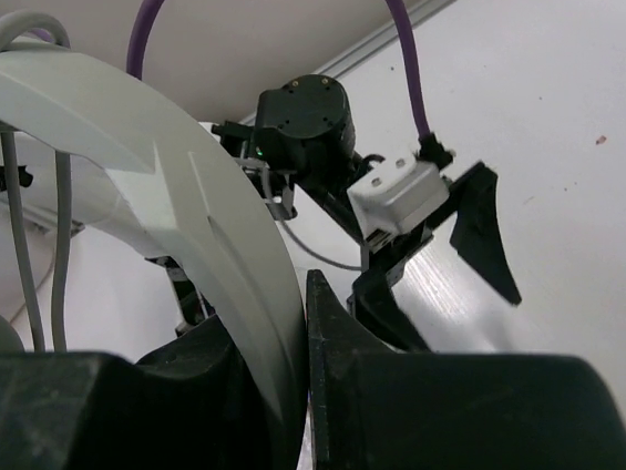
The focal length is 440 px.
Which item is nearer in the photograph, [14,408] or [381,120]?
[14,408]

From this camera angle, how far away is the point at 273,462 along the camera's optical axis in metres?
0.10

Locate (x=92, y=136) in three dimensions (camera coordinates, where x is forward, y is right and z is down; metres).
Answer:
(0.078, -0.041, -0.018)

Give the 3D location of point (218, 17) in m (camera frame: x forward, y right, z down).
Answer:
(0.677, -0.150, -0.347)

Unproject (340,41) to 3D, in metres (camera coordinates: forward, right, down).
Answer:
(0.804, 0.052, -0.363)

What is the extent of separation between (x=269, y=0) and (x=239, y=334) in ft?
2.38

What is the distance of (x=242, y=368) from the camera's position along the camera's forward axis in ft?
0.26

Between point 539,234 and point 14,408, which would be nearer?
point 14,408

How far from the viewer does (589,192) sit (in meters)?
0.54

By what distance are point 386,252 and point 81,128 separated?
0.27 meters

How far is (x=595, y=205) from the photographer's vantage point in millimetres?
534

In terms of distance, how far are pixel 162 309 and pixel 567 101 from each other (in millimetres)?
680

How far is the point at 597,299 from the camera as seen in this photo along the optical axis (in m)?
0.50

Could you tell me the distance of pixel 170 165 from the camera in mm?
84

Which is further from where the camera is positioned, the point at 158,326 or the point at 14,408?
the point at 158,326

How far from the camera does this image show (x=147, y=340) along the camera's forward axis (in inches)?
27.14

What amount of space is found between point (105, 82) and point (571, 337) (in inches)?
21.35

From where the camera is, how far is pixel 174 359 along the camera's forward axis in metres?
0.07

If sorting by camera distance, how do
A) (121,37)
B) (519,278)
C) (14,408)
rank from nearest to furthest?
(14,408) < (519,278) < (121,37)

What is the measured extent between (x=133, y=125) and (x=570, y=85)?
2.245 feet

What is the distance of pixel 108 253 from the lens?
795mm

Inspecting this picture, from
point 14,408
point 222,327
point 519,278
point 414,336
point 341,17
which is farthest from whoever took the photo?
point 341,17

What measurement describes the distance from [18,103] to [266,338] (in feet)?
0.21
